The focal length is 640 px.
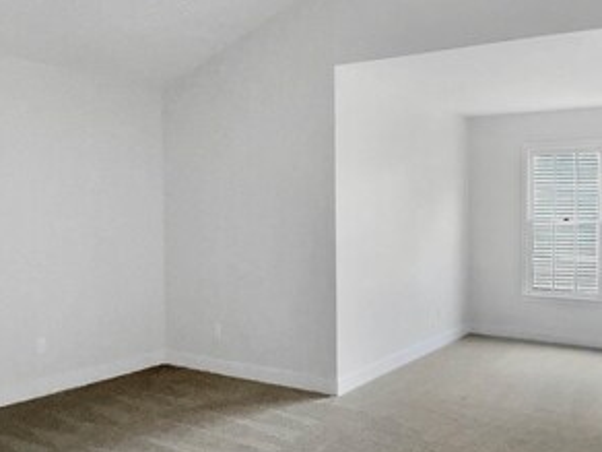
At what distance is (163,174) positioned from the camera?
6055 millimetres

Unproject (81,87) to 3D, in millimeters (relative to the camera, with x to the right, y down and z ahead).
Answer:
(-1692, -1048, 5486)

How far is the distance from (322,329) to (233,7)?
2.45 metres

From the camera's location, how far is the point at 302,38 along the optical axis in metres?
5.05

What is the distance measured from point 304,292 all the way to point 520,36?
2.37 metres

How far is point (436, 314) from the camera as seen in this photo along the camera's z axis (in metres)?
6.42

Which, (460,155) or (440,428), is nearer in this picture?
(440,428)

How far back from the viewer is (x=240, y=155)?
215 inches

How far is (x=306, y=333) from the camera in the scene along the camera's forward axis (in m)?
4.99

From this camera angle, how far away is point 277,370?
5155mm

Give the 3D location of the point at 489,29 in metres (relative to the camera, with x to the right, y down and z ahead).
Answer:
(1.20, -1.21, 4.08)

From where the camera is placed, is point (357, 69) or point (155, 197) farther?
point (155, 197)

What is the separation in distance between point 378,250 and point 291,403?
1537 mm

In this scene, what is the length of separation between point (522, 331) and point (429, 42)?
3.73 m

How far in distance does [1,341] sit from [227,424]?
6.13 ft

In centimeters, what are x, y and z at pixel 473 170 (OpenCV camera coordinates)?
(198, -61, 720)

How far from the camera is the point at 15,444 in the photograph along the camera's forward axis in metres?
3.94

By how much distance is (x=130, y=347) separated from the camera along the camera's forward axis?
573 centimetres

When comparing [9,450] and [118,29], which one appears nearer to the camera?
[9,450]

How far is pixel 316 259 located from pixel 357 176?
745mm

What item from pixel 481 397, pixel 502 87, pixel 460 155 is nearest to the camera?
pixel 481 397

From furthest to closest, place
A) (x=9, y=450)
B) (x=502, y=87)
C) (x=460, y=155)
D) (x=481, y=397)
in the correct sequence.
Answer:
(x=460, y=155) → (x=502, y=87) → (x=481, y=397) → (x=9, y=450)

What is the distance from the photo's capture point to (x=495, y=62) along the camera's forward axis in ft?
15.1
